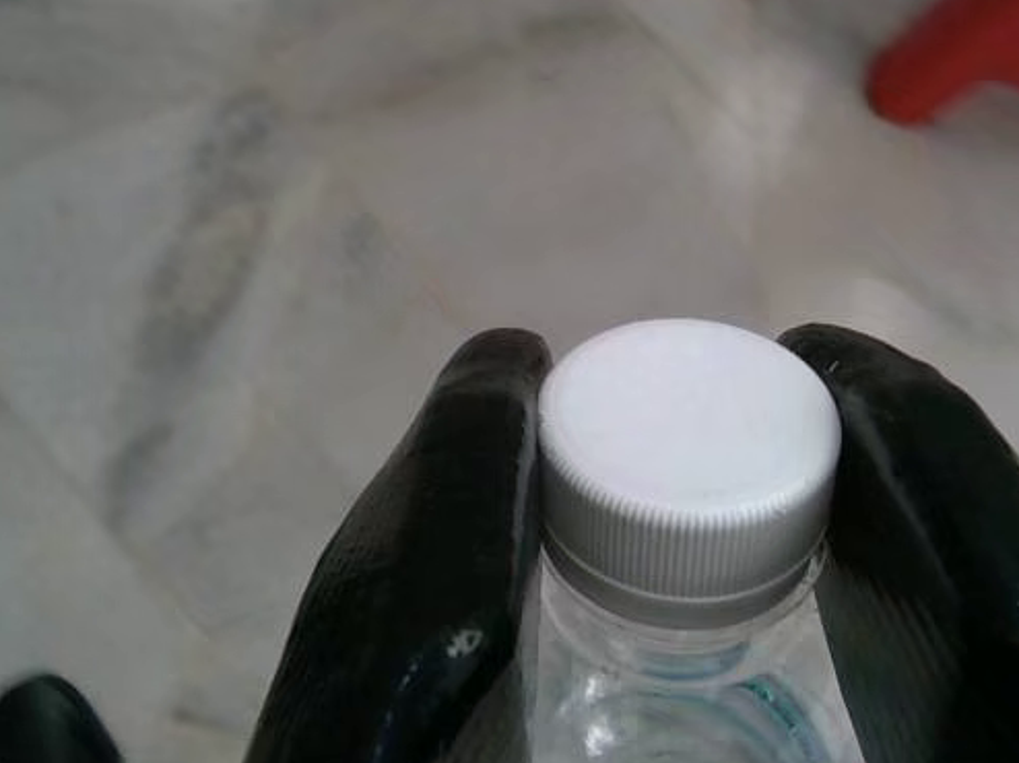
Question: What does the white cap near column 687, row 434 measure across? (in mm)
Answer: Approx. 25 millimeters

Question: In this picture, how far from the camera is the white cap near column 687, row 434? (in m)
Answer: Approx. 0.075 meters

